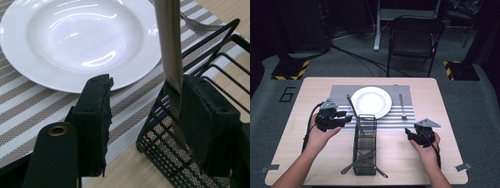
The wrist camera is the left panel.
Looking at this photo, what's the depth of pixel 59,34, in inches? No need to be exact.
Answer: It's roughly 12 in from the lens.
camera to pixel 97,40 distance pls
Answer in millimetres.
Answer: 320 mm.
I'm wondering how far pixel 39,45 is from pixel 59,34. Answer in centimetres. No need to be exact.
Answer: Approximately 4 cm.
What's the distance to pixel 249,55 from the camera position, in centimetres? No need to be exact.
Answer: About 35 cm from the camera.
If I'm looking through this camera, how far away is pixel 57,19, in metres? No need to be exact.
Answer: 0.33 m, roughly.
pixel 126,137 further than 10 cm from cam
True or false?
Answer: True.
